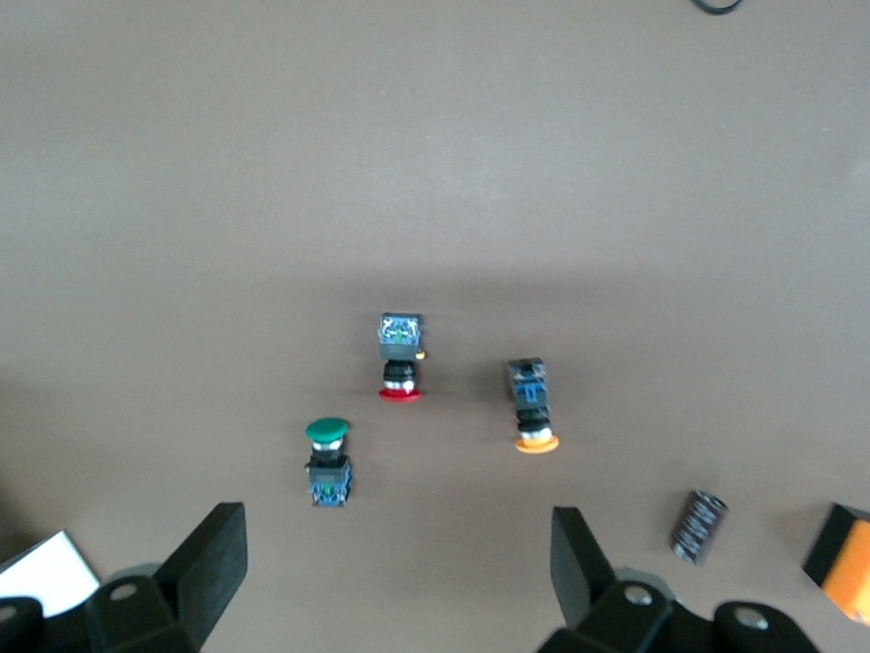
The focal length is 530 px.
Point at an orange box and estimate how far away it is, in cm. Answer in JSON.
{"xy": [846, 561], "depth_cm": 47.1}
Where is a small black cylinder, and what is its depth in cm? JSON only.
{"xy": [698, 525], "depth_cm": 48.7}
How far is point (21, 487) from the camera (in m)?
0.545
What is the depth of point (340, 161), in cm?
46.3
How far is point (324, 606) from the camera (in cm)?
55.1
